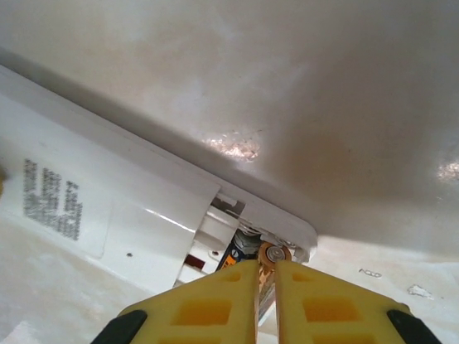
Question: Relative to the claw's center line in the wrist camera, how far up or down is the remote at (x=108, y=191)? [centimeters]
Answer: up: 2

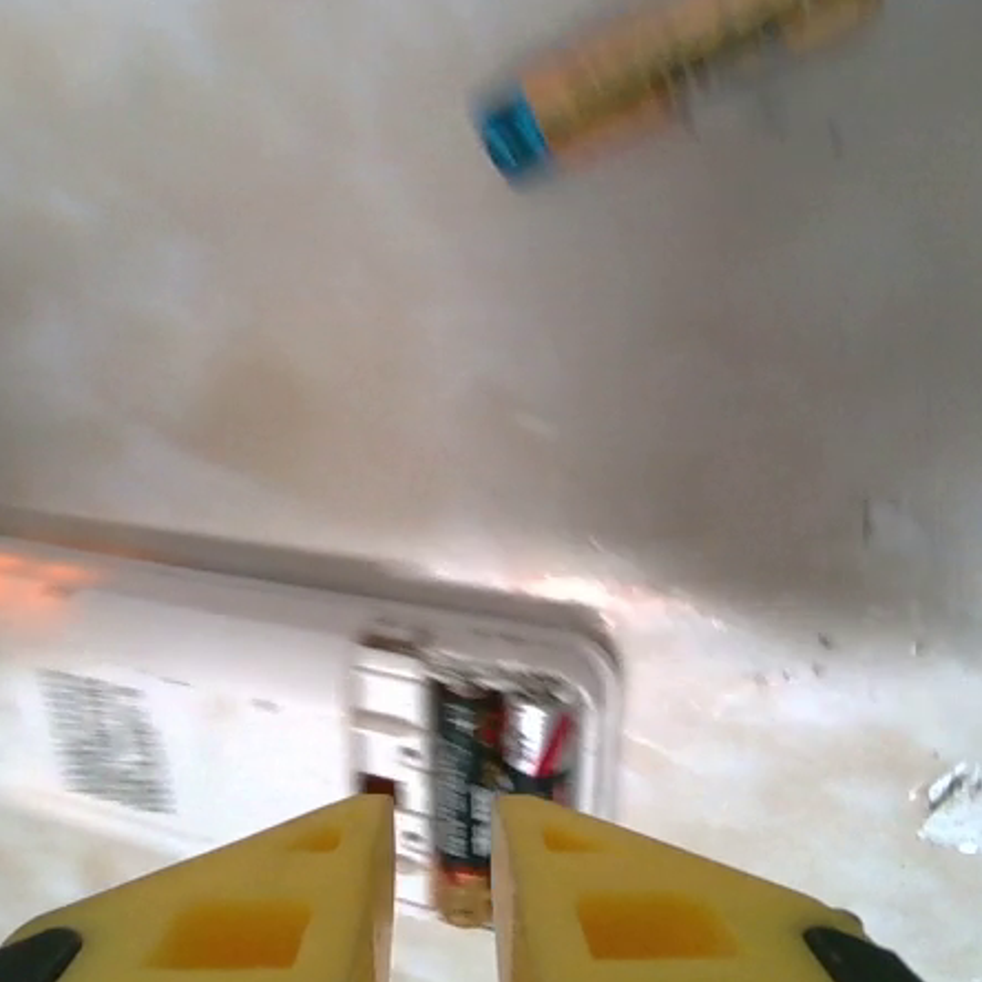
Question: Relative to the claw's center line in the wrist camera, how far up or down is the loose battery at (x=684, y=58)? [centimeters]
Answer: up: 8

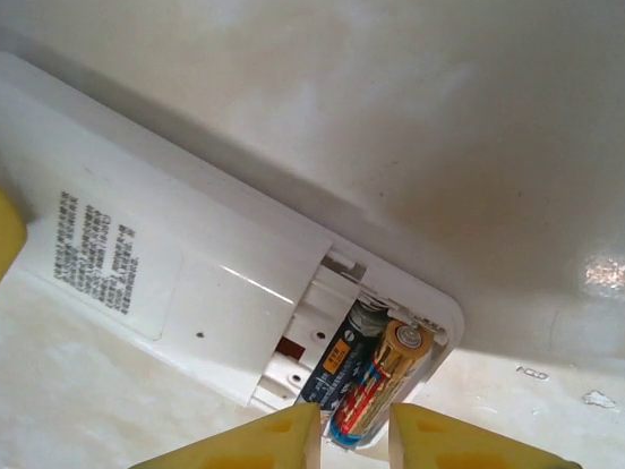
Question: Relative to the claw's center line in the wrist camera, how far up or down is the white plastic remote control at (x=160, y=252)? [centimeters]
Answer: up: 3

